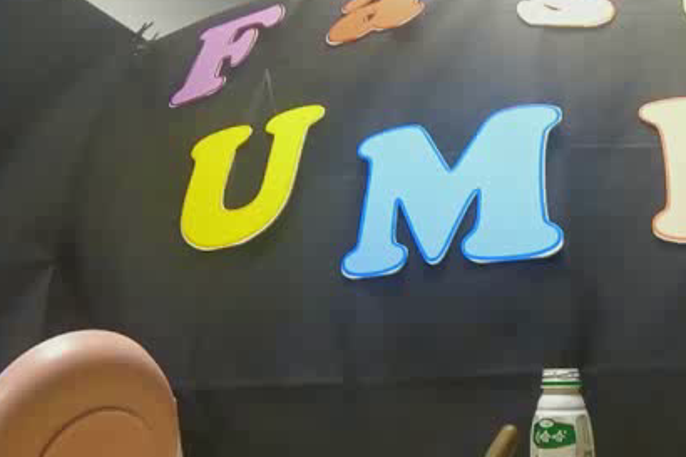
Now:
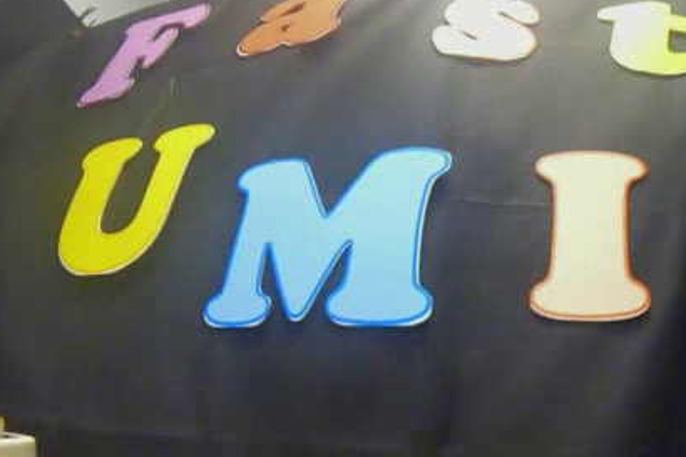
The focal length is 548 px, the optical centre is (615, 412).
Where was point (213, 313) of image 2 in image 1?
[350, 267]
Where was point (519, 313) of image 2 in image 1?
[644, 241]
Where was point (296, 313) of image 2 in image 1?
[434, 257]
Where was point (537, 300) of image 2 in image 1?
[660, 227]
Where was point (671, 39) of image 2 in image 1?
out of view
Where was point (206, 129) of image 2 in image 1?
[317, 109]
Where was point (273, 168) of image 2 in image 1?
[391, 135]
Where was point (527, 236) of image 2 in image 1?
[642, 174]
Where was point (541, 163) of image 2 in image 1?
[643, 110]
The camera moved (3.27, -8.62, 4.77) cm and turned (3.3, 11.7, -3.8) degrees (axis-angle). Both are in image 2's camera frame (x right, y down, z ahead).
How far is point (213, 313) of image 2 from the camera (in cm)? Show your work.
Match in image 1: (350, 267)
Lens distortion: too large to triangulate
Depth by eye ≈ 61.8 cm
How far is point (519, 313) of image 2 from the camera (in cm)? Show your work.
Match in image 1: (644, 241)
Lens distortion: too large to triangulate
Depth by eye ≈ 70.8 cm
